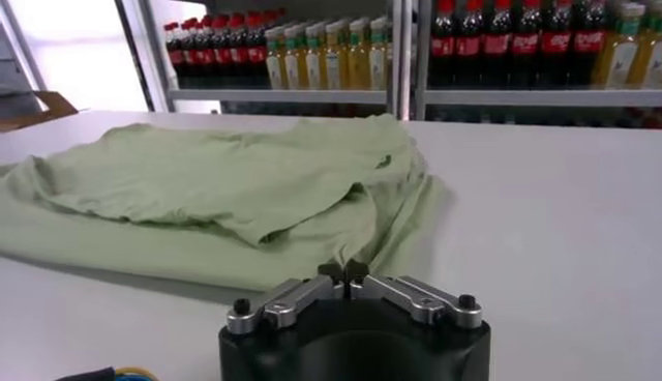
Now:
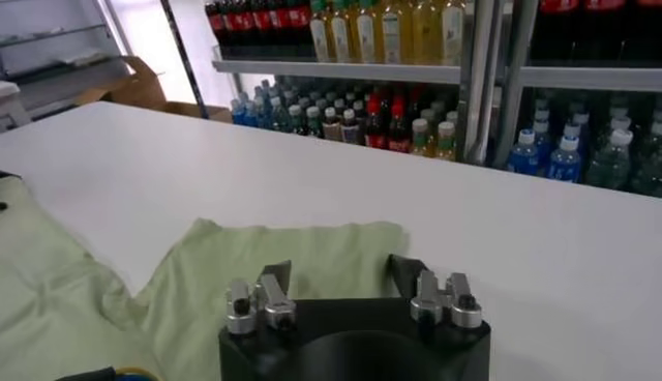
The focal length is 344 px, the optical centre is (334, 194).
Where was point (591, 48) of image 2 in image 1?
[463, 79]
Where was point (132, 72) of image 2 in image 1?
[45, 109]
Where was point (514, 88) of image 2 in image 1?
[420, 104]
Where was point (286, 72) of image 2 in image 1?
[240, 99]
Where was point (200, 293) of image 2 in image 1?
[287, 171]
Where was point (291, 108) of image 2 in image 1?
hidden
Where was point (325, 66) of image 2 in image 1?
[276, 93]
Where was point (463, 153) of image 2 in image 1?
hidden
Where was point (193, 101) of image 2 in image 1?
hidden
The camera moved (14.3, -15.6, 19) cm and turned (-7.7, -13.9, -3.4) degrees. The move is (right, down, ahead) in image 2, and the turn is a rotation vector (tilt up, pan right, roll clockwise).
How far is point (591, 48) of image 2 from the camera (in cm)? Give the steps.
Same point in image 1: (463, 79)
Lens distortion: small
With the camera's turn undone = (463, 79) rotated by (7.7, 13.9, 3.4) degrees = (592, 16)
Parallax in y = 16 - 48 = -32 px
Pixels from centre = 16 - 194 = -178 px
Depth = (focal length × move down - pixels from centre × move ahead) / parallax = (344 × (-15.6) - (-178) × 19) / (-32) = (-5366.4 - (-3382)) / (-32) = -1984.4 / (-32) = 62.0 cm
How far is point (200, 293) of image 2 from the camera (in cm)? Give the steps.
Same point in image 1: (287, 171)
Lens distortion: small
With the camera's turn undone = (287, 171) rotated by (7.7, 13.9, 3.4) degrees = (374, 123)
Parallax in x = 374 - 200 = 174 px
Pixels from centre = 374 - 334 = 40 px
Depth = (focal length × move right - pixels from centre × move ahead) / parallax = (344 × 14.3 - 40 × 19) / 174 = (4919.2 - 760) / 174 = 4159.2 / 174 = 23.9 cm
